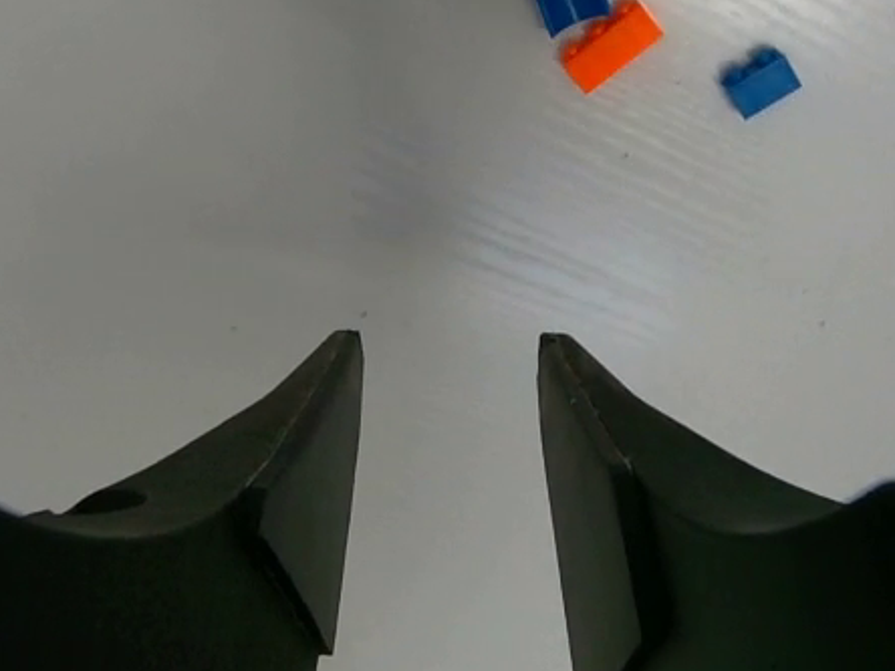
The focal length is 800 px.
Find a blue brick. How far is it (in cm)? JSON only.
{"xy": [754, 85], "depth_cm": 19.6}
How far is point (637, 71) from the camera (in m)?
0.202
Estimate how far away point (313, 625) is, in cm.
9.6
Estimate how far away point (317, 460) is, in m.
0.099
